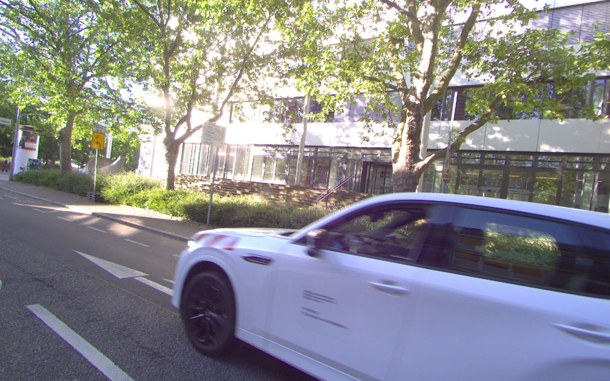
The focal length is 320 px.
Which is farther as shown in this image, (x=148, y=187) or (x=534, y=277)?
(x=148, y=187)

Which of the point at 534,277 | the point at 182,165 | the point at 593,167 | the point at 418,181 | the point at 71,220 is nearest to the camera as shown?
the point at 534,277

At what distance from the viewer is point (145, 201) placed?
13789 mm

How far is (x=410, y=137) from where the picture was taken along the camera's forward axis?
861cm

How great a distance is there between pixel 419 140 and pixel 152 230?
8.26m

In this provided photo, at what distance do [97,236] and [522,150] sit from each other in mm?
19792

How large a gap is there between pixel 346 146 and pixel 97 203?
15.5m

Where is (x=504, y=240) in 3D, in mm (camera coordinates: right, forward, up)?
(1143, 1845, -278)

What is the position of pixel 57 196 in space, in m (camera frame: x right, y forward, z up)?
(-12.26, 15.95, -0.31)

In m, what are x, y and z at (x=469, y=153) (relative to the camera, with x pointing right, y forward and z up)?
(11.67, 22.98, 2.49)

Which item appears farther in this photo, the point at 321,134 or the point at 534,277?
the point at 321,134

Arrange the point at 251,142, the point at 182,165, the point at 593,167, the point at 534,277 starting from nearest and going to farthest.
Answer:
the point at 534,277 → the point at 593,167 → the point at 251,142 → the point at 182,165

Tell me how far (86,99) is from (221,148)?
1539cm

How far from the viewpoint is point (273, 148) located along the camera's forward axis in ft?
98.0

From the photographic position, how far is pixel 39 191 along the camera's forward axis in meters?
17.3

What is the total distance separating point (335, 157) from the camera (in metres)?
24.7

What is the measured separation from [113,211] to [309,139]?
15171 mm

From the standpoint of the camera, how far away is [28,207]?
11687mm

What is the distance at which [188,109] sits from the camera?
51.7ft

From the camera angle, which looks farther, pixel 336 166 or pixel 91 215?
pixel 336 166

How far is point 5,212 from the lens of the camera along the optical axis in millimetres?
9656

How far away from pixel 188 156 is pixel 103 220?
77.8 feet

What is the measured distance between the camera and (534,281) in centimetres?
298
